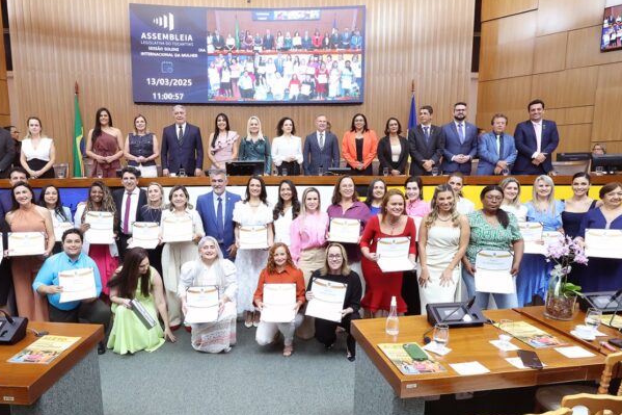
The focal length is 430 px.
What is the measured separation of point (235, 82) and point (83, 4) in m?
3.04

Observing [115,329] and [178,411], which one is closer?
[178,411]

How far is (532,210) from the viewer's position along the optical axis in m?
4.36

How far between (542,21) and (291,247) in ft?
25.1

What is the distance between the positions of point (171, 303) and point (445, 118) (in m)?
6.67

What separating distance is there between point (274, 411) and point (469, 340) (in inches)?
57.9

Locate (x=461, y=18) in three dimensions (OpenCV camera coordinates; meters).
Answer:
(2.78, -3.52, 8.67)

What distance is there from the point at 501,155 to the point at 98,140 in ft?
17.2

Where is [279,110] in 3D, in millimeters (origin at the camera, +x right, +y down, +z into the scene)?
(-651, -1899, 8711)

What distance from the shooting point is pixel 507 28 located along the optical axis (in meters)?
9.49

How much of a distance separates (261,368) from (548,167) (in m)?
4.58

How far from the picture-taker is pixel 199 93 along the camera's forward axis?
27.4ft

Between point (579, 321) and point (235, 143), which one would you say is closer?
point (579, 321)

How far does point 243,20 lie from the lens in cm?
837

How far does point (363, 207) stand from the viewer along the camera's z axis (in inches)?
171

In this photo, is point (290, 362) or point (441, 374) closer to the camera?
point (441, 374)

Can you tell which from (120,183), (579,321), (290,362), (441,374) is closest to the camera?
(441,374)

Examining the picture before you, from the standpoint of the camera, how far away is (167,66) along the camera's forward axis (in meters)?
8.17

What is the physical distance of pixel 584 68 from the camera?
868cm

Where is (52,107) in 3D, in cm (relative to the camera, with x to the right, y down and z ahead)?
(-482, -185, 776)

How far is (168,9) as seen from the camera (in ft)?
26.6

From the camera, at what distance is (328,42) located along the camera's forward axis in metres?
8.55

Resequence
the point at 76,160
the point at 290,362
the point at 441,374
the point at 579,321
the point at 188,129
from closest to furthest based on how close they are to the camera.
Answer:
1. the point at 441,374
2. the point at 579,321
3. the point at 290,362
4. the point at 188,129
5. the point at 76,160
